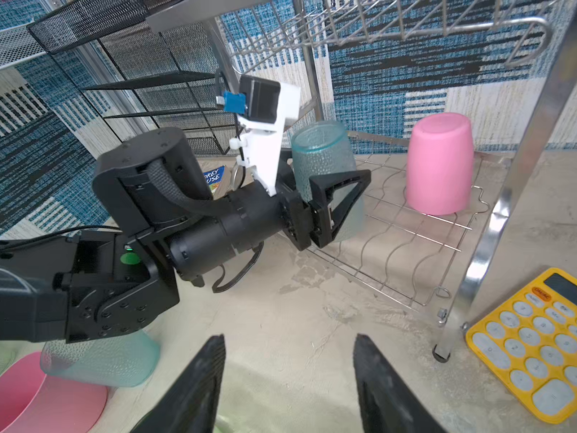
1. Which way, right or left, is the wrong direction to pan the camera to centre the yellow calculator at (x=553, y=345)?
left
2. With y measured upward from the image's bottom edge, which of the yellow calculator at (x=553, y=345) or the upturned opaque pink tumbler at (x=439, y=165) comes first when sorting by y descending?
the upturned opaque pink tumbler
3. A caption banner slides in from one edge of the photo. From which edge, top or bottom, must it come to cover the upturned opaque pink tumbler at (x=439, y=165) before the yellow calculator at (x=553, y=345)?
top
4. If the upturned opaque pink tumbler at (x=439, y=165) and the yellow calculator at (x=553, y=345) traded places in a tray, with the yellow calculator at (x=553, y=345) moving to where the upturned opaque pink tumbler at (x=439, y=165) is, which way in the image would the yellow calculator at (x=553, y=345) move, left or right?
left
